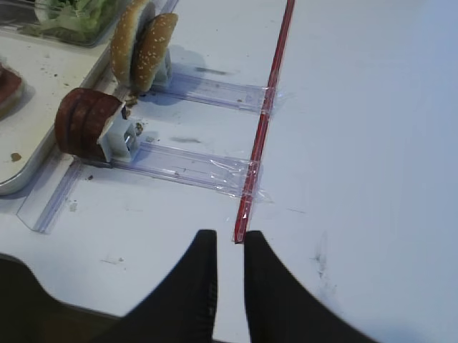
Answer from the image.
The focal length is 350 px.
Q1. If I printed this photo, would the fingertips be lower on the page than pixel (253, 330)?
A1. no

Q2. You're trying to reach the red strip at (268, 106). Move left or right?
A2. right

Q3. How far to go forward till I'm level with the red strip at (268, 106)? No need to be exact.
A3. 289 millimetres

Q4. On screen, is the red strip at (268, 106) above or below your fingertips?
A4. above

